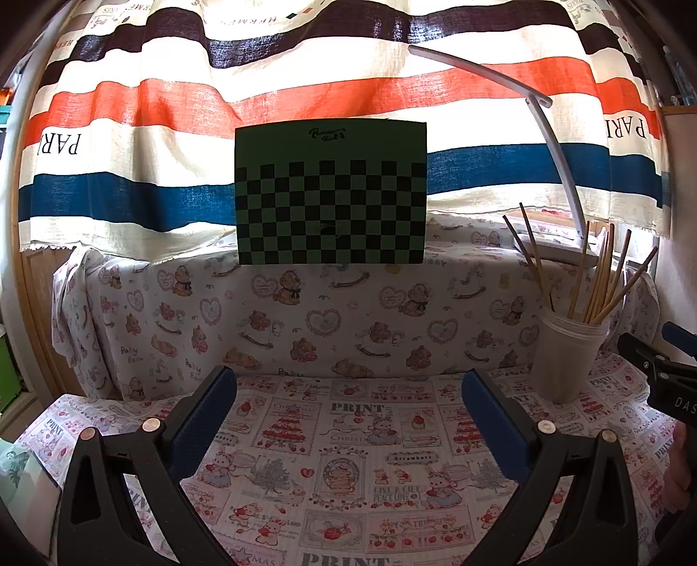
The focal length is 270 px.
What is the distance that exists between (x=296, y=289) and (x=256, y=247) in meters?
0.061

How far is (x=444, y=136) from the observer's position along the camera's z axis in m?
0.326

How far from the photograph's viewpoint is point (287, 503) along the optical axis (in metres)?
0.144

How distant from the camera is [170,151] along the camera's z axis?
22.9 cm

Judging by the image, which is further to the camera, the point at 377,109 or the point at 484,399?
the point at 377,109

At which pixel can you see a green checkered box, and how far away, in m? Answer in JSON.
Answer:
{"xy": [331, 192], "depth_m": 0.217}

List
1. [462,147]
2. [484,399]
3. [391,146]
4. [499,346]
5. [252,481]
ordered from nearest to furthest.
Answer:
[484,399] → [252,481] → [391,146] → [499,346] → [462,147]

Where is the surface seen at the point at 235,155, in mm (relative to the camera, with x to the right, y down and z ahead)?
(-101, -123, 205)

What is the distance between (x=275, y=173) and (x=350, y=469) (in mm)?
255

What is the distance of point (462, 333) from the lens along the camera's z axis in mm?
287

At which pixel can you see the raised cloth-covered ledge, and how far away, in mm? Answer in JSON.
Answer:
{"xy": [349, 301], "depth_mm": 272}

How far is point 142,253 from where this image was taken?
0.836 feet

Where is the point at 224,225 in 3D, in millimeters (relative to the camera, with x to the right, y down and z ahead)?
(-156, -84, 310)

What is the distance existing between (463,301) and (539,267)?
0.351 feet

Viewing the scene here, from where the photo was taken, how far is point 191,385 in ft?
0.968

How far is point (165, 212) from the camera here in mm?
267

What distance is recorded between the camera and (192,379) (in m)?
0.294

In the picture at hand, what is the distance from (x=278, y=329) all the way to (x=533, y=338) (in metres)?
0.325

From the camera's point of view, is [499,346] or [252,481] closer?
[252,481]

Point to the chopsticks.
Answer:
[601,279]
